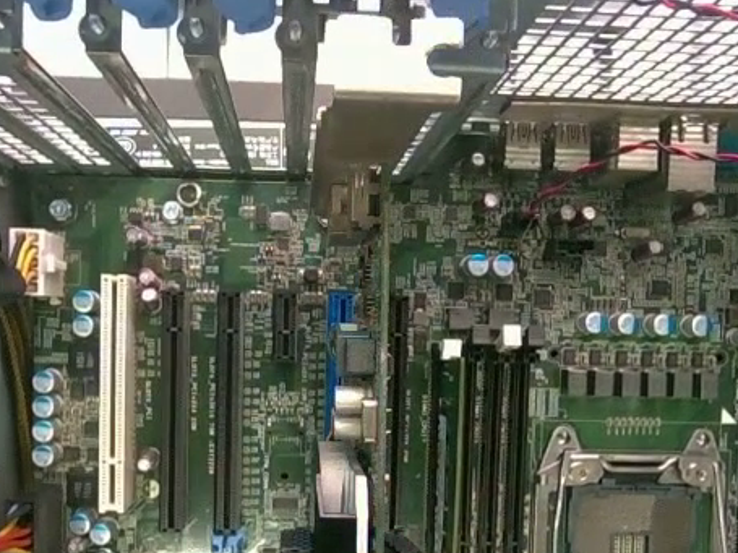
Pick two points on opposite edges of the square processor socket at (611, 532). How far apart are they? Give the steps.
Real size ≈ 7.8 cm
Edge pixels: (531, 530), (731, 535)
Size in the image = √((731 − 531)² + (535 − 530)²) = 200 px
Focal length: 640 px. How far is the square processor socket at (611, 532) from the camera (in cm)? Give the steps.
Distance = focal length × real size / size in the image = 640 × 7.8 / 200 = 25.0 cm
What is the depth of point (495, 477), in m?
0.245
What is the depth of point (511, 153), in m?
0.227
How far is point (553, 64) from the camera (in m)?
0.178
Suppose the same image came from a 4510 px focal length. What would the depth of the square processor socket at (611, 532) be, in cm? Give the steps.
Distance = focal length × real size / size in the image = 4510 × 7.8 / 200 = 175.9 cm
